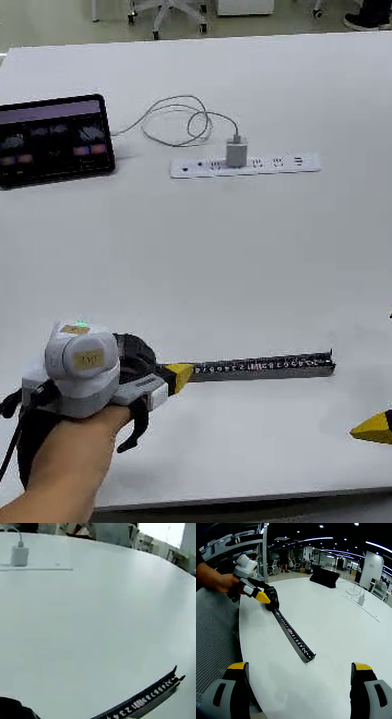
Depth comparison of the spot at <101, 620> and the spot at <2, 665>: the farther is the spot at <101, 620>.
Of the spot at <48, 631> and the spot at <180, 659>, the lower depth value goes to the spot at <48, 631>.
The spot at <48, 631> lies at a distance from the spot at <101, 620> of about twelve centimetres.
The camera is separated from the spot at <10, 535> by eighty-six centimetres.
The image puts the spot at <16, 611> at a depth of thirty-two centimetres.
